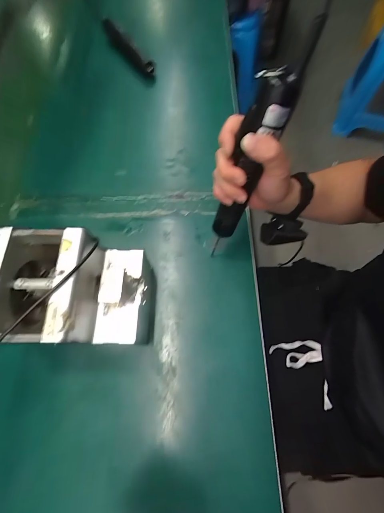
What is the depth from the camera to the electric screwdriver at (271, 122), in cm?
28.4
